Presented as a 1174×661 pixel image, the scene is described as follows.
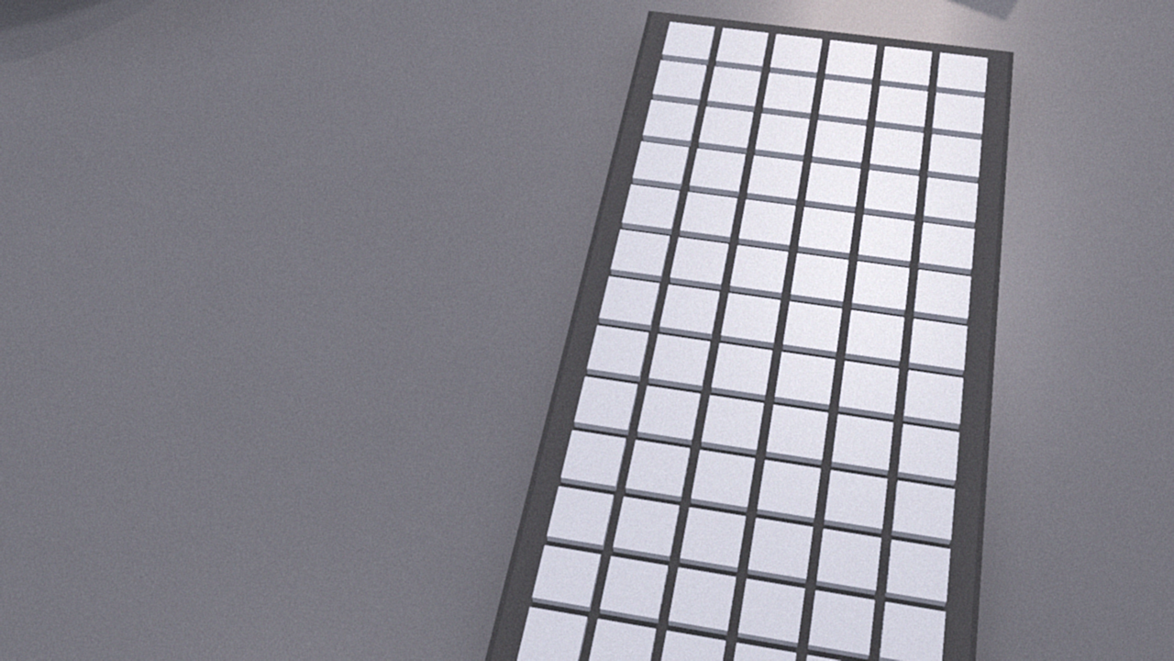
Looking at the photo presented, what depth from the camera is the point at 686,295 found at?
474 millimetres

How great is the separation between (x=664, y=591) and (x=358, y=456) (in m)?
0.107

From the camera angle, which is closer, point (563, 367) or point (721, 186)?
point (563, 367)

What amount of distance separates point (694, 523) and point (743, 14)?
0.727ft

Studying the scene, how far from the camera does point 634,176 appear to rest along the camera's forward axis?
1.645 feet

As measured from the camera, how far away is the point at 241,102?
55.1 cm

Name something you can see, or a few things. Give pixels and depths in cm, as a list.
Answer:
- keyboard [775, 360]: 46.2 cm

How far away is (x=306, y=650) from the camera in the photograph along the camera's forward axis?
16.93 inches

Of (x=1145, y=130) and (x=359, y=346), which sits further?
(x=1145, y=130)

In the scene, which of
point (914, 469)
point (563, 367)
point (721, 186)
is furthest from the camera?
point (721, 186)

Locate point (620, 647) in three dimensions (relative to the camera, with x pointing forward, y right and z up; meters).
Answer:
(0.409, 0.009, -0.085)

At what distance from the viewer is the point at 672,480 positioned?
437mm

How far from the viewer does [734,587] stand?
16.43 inches

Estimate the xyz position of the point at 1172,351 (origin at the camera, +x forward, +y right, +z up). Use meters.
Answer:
(0.475, 0.183, -0.006)

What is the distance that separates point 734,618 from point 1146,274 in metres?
0.187

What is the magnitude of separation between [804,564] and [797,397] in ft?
0.178

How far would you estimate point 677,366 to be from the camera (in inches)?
18.06

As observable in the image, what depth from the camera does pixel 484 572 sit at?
1.448ft
